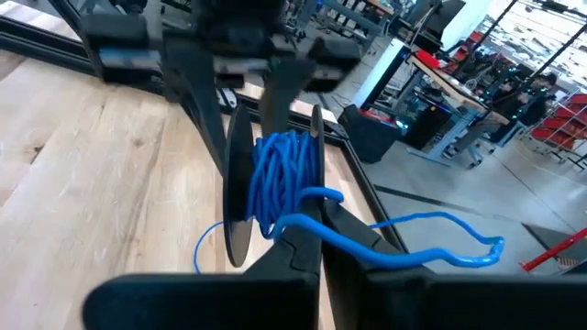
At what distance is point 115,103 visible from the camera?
1.596 ft

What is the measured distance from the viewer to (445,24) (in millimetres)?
3251

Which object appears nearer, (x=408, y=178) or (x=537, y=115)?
(x=408, y=178)

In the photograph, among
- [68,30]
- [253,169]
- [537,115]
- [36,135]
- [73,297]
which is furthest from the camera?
[537,115]

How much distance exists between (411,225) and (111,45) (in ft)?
7.19

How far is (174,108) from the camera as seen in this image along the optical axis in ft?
1.80

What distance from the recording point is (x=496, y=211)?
2.96 metres

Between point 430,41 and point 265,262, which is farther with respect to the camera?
point 430,41

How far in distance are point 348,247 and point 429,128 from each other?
3.38 metres

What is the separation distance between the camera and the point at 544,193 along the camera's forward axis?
12.644 feet

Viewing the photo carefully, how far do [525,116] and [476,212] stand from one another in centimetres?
124.7

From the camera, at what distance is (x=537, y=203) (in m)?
3.68

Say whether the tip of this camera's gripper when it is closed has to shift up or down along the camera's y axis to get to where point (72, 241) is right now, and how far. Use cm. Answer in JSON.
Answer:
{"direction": "down", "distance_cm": 6.4}

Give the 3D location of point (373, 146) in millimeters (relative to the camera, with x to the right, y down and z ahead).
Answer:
(652, -128, 2375)

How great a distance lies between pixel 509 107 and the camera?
9.777ft

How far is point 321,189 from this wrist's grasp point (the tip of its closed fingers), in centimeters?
0.9

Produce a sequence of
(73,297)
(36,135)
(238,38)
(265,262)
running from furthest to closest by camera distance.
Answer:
(36,135)
(73,297)
(238,38)
(265,262)

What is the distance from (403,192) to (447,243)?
0.48 metres

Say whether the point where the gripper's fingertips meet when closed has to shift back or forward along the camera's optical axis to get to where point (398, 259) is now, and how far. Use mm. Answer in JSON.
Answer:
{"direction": "back", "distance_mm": 47}

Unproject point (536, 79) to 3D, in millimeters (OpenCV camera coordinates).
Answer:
(2455, -834, 2953)

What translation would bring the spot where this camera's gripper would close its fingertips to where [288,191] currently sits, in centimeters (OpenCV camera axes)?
(-1.2, -0.7, 1.1)

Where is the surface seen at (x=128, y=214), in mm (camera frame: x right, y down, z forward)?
(-196, 63, 353)

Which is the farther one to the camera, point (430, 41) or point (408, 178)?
point (430, 41)

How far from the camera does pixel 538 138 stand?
453.5cm

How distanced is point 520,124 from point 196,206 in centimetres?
377.6

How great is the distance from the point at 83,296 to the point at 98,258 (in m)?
0.04

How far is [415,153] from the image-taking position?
3.14m
